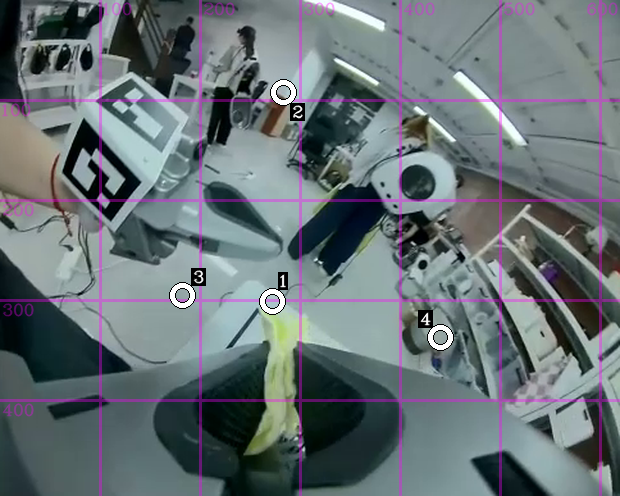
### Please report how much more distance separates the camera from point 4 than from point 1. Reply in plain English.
Behind point 1, at a greater camera distance, sits point 4, by 124.6 centimeters.

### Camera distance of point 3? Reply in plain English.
From the viewpoint of this photo, point 3 is 100.4 centimeters away.

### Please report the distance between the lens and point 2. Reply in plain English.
Looking through the camera, point 2 is about 373.0 centimeters away.

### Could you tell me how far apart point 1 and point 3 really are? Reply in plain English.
The distance from point 1 to point 3 is 98.5 centimeters.

